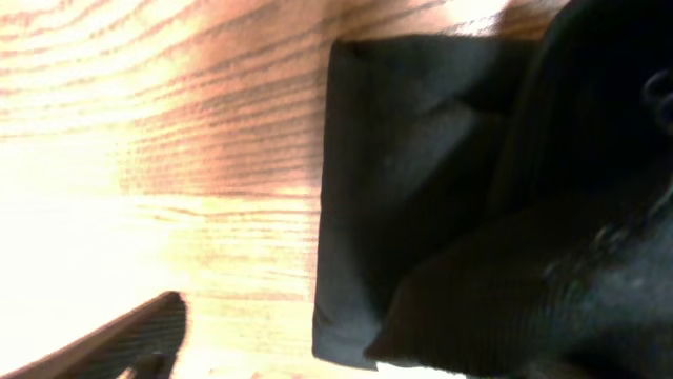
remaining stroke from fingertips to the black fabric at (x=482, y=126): 5.0 cm
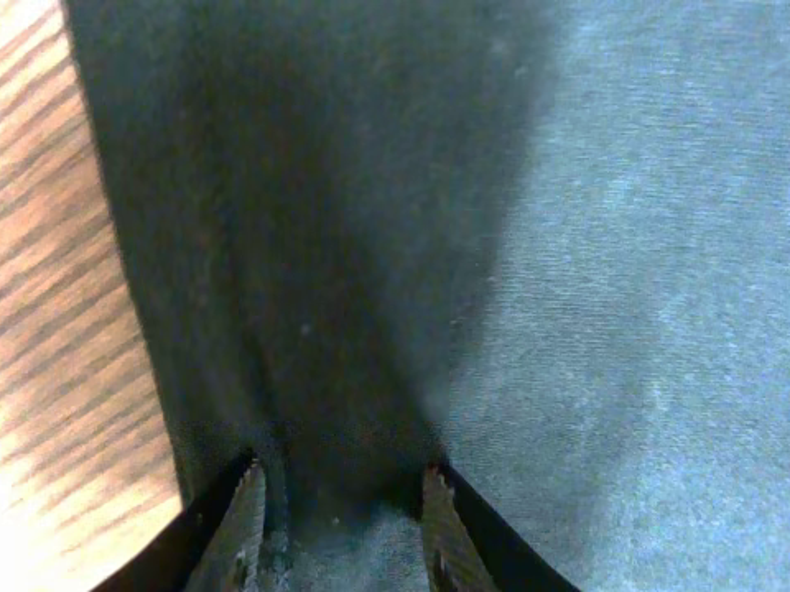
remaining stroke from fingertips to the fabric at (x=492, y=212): 0.7 cm
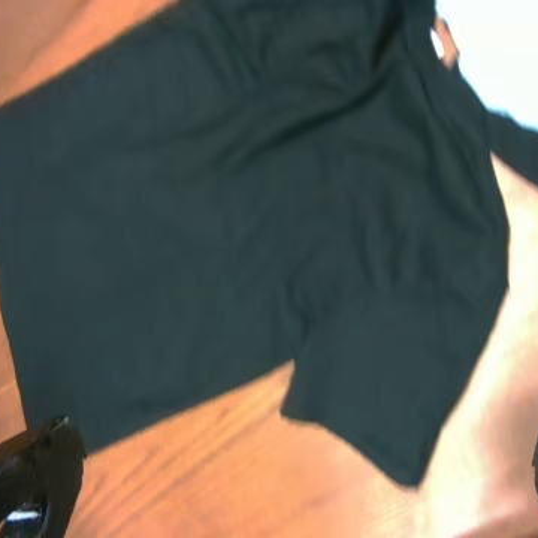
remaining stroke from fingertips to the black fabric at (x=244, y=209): 41.0 cm
